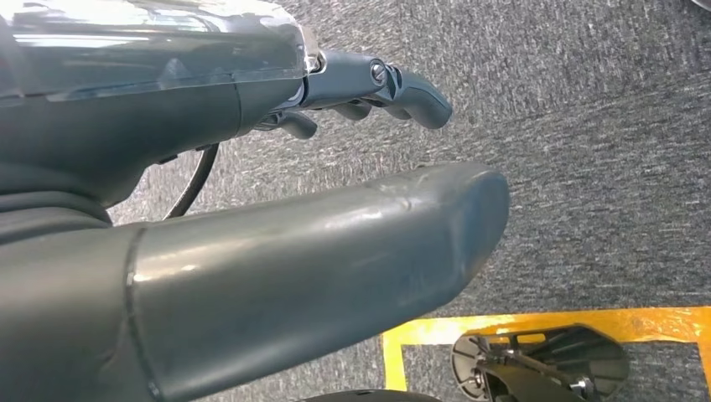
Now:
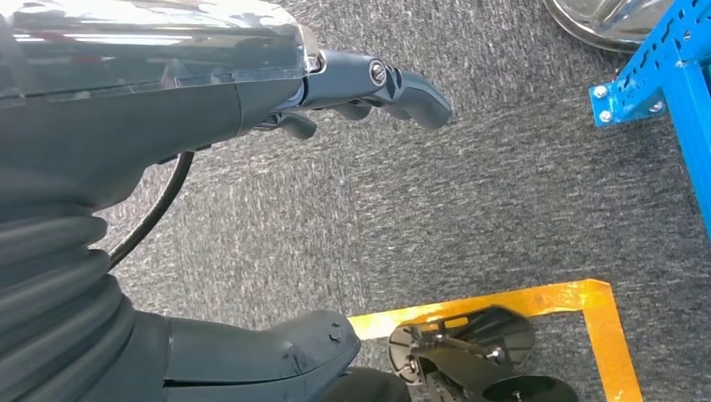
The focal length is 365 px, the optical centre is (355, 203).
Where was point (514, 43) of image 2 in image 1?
[621, 22]
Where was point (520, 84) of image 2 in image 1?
[626, 70]
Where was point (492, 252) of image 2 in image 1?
[579, 263]
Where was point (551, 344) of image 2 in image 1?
[651, 378]
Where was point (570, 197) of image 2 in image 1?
[687, 205]
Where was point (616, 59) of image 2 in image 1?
out of view
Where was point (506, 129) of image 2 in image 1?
[605, 123]
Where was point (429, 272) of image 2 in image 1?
[502, 280]
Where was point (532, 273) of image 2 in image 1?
[630, 292]
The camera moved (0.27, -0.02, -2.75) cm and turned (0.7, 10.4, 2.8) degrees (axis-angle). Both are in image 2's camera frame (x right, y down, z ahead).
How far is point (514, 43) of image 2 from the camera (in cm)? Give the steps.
Match in image 1: (621, 22)
Lens distortion: small
With the camera's turn undone = (621, 22) rotated by (-0.7, -10.4, -2.8) degrees = (522, 36)
Parallax in x = 522 − 514 = 8 px, too small to triangulate
Estimated depth ≈ 63.6 cm
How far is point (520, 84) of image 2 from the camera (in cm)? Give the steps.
Match in image 1: (626, 70)
Lens distortion: small
With the camera's turn undone = (626, 70) rotated by (-0.7, -10.4, -2.8) degrees = (528, 78)
Parallax in x = 528 − 520 = 8 px, too small to triangulate
Estimated depth ≈ 62.9 cm
